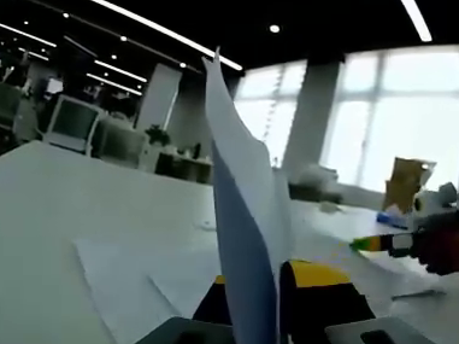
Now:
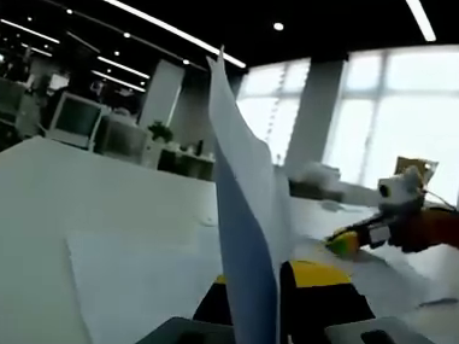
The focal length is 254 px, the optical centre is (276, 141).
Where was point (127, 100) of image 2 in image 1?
[123, 104]
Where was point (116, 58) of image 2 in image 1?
[113, 62]
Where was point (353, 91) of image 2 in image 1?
[350, 92]
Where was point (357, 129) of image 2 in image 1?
[354, 131]
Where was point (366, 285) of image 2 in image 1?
[366, 285]
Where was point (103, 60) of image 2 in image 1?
[99, 64]
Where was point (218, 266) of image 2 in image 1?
[217, 267]
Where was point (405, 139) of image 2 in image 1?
[402, 140]
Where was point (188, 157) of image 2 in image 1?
[186, 160]
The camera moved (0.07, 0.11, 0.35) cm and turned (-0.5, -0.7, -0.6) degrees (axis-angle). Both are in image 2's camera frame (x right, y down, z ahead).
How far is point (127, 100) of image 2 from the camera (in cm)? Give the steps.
Match in image 1: (123, 104)
Lens distortion: too large to triangulate
Depth ≈ 462.7 cm
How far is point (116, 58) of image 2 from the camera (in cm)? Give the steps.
Match in image 1: (113, 62)
Lens distortion: too large to triangulate
Depth ≈ 514.9 cm
